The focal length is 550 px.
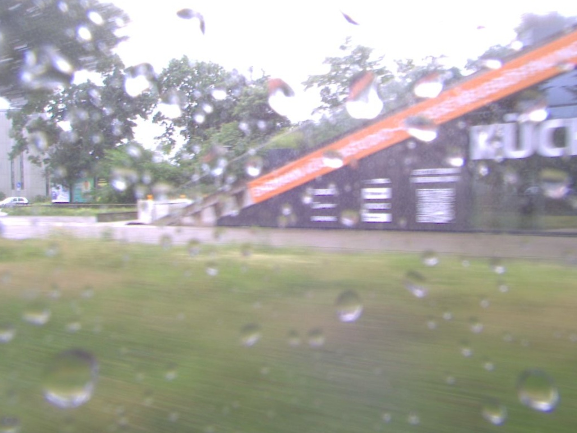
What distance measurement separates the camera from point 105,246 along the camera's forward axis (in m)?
12.5

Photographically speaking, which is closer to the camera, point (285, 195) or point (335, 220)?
point (335, 220)

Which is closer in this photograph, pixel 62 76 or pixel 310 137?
pixel 62 76

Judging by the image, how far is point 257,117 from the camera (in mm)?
56563

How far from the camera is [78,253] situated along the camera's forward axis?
11513 millimetres

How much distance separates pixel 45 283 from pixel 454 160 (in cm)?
1216

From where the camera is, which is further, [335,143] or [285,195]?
[285,195]

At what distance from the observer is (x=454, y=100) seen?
52.5 ft

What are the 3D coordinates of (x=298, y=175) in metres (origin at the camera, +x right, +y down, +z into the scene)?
(0.39, -1.38, 19.38)

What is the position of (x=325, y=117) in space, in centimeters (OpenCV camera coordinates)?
(348, -896, 5152)

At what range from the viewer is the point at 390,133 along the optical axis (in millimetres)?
17222

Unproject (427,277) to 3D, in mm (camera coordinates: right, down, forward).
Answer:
(1875, 791, 7366)

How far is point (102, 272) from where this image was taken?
8.38 metres

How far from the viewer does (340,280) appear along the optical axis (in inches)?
303

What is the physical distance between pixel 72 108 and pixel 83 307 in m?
58.2

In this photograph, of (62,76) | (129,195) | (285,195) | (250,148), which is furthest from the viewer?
(129,195)

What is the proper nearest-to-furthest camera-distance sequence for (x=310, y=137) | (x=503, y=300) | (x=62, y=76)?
(x=503, y=300) < (x=62, y=76) < (x=310, y=137)

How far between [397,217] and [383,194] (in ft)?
2.82

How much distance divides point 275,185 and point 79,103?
45.9m

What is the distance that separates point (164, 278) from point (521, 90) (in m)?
11.6

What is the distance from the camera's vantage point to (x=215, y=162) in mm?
50276

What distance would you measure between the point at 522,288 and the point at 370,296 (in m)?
1.79

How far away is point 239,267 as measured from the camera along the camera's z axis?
8.88 metres
